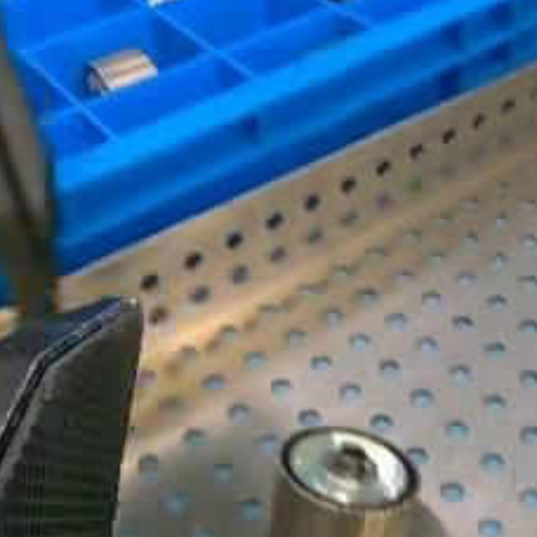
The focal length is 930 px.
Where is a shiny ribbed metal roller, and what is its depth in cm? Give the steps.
Position in the image: (342, 495)
Edge pixels: (276, 496), (414, 516)
Size in the image = √((414 - 276)² + (516 - 496)²) = 139 px
Actual size ≈ 3.3 cm
Depth = focal length × actual size / size in the image = 930 × 3.3 / 139 = 22.1 cm
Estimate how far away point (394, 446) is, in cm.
23.2
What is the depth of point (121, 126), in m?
0.33
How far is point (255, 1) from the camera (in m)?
0.40
